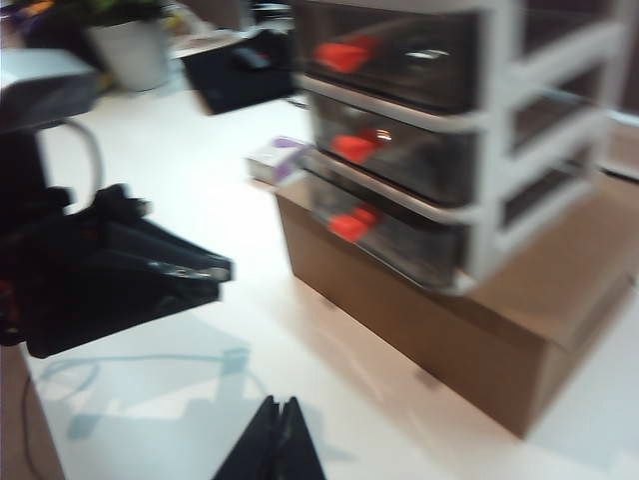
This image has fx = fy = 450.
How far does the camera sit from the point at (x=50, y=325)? I'd say 207 mm.
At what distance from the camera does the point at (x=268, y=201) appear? I'd estimate 551 mm.
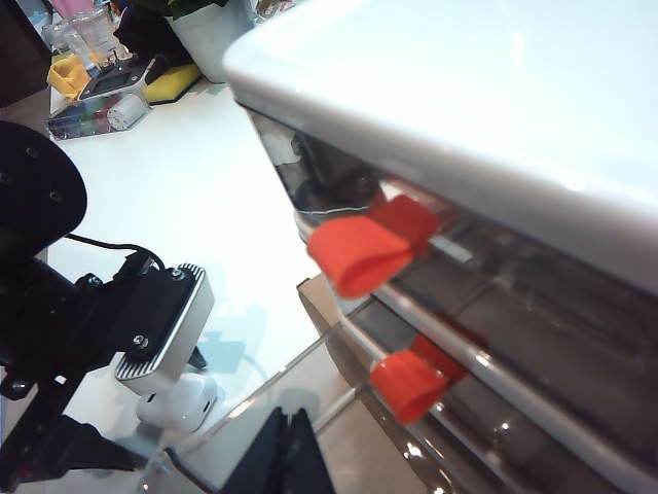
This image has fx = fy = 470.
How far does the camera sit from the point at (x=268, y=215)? I'd say 524 mm.
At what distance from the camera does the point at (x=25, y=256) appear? I'd estimate 235 mm.
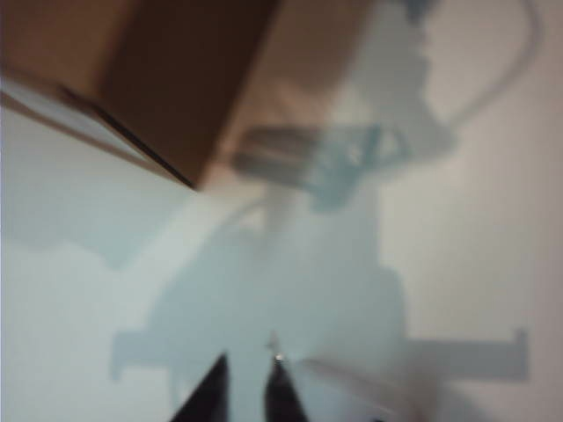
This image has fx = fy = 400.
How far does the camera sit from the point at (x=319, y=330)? I'd say 184 mm.
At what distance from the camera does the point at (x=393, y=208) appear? I'd estimate 191 mm.
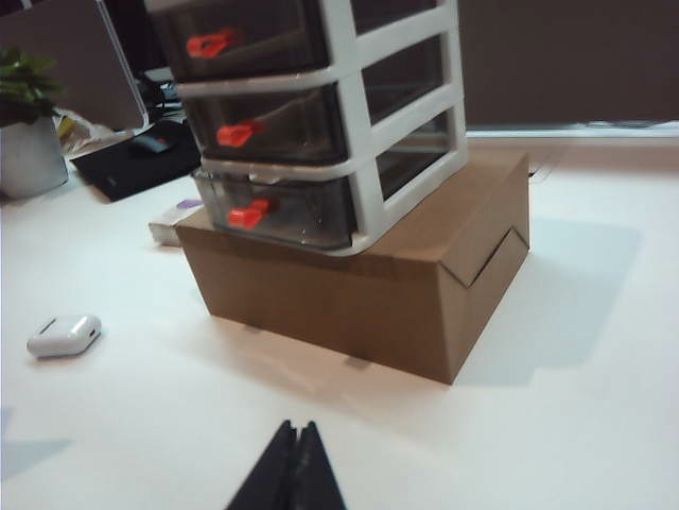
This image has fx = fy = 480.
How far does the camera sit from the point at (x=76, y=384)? I'd say 392 mm.
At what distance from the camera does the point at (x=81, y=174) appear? I'd estimate 1029 mm.
